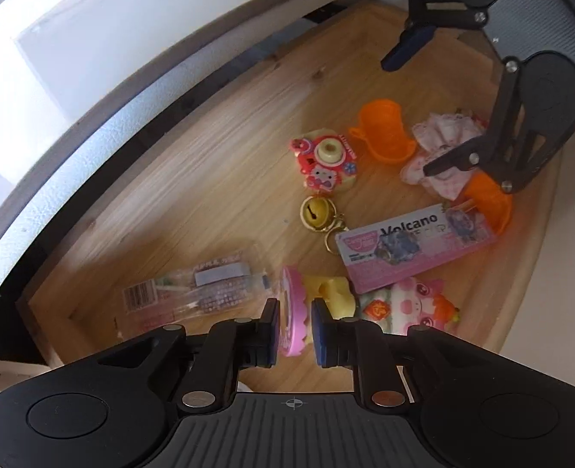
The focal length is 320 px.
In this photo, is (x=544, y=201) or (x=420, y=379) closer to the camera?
(x=420, y=379)

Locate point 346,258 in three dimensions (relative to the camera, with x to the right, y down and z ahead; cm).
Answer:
(3.9, 1.6, 21.0)

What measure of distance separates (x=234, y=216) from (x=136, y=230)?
0.250ft

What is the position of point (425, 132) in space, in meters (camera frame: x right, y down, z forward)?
(0.111, -0.081, 0.232)

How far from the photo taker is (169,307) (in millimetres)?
218

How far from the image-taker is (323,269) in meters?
0.228

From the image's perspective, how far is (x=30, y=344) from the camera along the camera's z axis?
0.472 feet

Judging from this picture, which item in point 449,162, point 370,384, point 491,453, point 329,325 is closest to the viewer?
point 491,453

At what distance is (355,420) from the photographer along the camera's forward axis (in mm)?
55

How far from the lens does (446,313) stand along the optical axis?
17.8 cm

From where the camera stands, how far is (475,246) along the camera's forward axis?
0.673 feet

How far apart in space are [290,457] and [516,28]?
0.657 feet

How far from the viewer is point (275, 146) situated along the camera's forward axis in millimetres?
268

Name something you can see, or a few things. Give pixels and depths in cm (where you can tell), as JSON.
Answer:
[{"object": "open wooden drawer", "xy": [215, 184], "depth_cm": 25.2}, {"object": "orange cup", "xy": [382, 133], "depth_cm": 24.8}, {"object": "yellow toy house", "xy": [292, 310]}]

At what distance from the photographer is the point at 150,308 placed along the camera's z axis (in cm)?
21.7

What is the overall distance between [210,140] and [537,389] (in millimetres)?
227

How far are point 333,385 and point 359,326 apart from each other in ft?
0.415

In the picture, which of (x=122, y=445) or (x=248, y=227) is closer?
(x=122, y=445)
